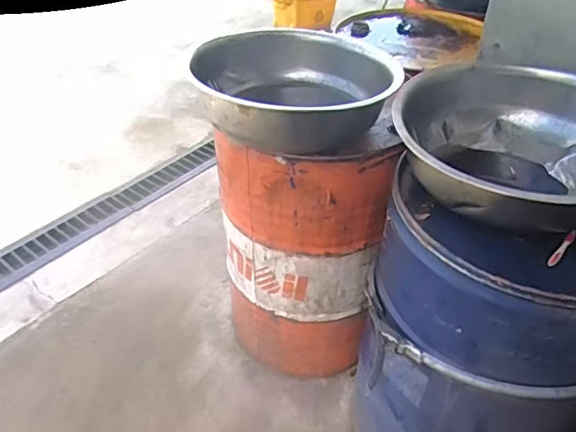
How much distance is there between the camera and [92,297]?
1875 millimetres

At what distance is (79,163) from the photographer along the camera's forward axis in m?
2.57

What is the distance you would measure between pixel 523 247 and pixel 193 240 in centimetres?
144.1

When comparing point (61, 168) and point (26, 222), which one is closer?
point (26, 222)

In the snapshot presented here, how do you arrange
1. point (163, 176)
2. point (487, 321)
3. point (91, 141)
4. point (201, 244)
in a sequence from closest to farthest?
point (487, 321) → point (201, 244) → point (163, 176) → point (91, 141)

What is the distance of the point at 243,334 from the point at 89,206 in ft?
3.52

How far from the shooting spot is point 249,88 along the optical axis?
1.35m

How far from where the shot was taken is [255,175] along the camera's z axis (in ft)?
3.90

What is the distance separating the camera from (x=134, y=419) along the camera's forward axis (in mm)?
1572

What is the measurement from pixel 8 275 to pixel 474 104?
1.80 meters

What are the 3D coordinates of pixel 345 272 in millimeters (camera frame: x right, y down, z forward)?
(156, 153, 1358)

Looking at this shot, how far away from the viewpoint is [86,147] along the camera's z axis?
268.0cm

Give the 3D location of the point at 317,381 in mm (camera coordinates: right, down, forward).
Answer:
(96, 542, 1653)

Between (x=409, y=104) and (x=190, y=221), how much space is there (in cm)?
132.4

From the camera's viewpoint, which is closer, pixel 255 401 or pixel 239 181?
pixel 239 181

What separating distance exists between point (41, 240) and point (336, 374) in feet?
4.50

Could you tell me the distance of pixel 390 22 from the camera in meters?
1.77

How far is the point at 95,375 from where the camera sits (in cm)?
166.0

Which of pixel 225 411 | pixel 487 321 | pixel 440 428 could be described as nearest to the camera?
pixel 487 321

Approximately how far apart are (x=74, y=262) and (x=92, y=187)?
0.54m

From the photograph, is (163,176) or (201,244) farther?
(163,176)

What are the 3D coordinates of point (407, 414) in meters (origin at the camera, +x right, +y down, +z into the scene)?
(0.283, 0.470, 1.192)

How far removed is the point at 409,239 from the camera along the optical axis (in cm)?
94.1
